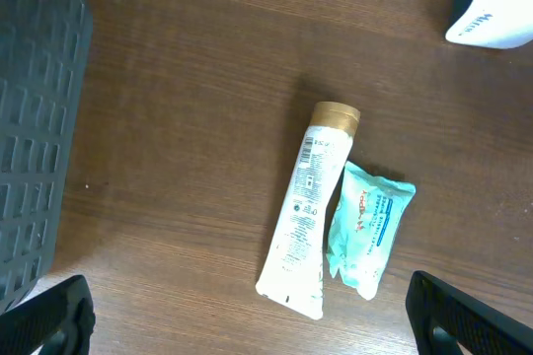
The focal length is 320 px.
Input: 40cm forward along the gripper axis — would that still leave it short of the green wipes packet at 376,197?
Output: no
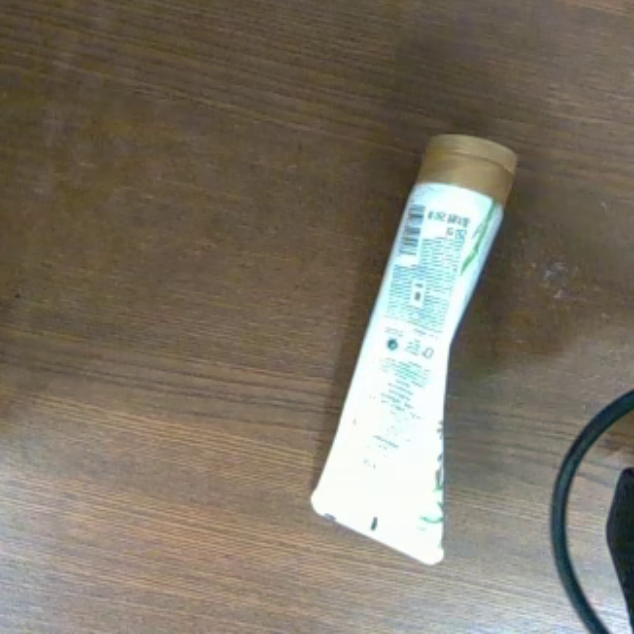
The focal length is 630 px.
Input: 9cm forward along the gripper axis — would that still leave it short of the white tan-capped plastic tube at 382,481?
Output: yes
